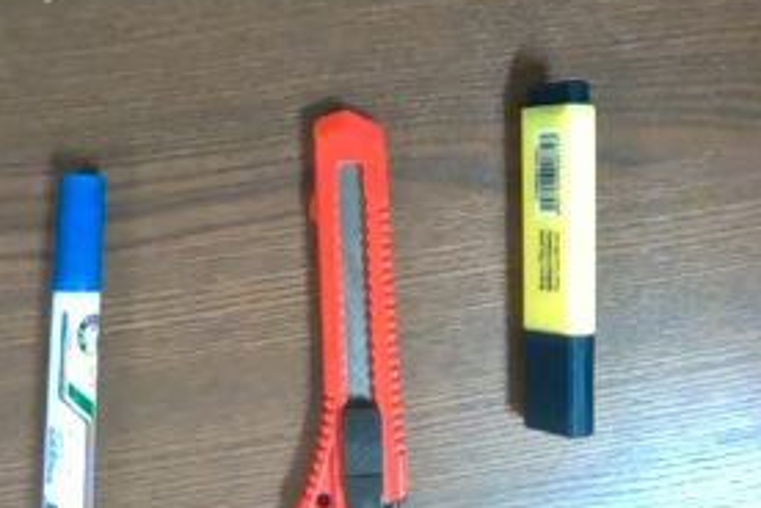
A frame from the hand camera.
Looking at this picture, how long is the yellow highlighter?

11.5 cm

Depth reading at the yellow highlighter?

29.6 cm

How wide must the gripper open to fit around the yellow highlighter?

2.2 cm

what depth is the orange plastic utility knife at [357, 492] at

29.0 cm

